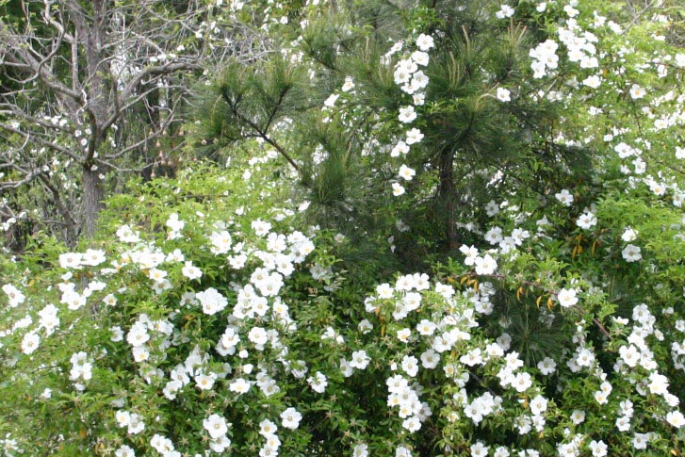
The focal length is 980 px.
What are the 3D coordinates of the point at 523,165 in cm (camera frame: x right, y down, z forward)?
(78, -27, 416)

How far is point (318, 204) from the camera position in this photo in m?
3.81

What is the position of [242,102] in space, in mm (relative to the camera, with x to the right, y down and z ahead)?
(-371, -481, 3804)

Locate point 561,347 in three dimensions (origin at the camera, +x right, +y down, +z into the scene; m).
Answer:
(0.85, 0.47, 3.75)

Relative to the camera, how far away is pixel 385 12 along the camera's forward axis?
4.05 meters

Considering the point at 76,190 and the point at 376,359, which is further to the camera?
the point at 76,190

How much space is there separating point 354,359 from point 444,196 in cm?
91

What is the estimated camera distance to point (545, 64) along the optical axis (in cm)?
387

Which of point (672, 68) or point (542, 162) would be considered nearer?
point (542, 162)

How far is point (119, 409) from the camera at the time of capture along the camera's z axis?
3.40 metres

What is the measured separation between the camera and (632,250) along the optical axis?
3.96 m

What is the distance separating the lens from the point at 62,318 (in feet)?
11.4

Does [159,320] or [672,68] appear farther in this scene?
[672,68]

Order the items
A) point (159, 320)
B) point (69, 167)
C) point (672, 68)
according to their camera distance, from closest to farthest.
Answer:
1. point (159, 320)
2. point (672, 68)
3. point (69, 167)

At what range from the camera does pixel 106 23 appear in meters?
6.56

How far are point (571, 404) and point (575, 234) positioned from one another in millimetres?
803

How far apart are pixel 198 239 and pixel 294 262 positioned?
37cm

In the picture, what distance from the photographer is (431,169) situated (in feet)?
13.1

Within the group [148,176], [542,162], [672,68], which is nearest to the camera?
[542,162]

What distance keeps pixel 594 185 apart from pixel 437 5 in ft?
3.41

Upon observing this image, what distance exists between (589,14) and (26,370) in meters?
2.70

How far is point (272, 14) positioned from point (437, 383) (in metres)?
4.38

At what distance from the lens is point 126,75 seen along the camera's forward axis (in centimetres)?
710
